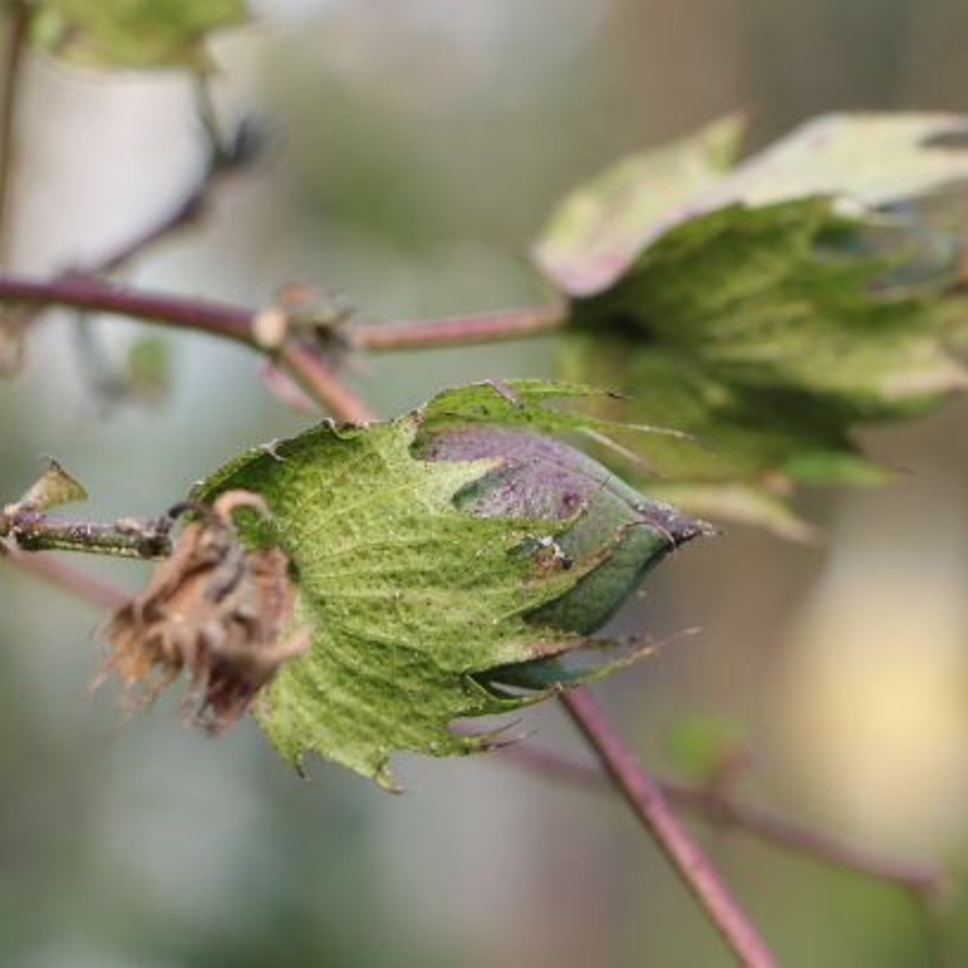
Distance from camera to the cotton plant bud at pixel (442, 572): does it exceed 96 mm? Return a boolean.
true
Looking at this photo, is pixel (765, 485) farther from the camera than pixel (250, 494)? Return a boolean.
true
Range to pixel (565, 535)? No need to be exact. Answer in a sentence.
I'd estimate 233 mm.
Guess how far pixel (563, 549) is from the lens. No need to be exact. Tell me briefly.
Roughly 233 mm.
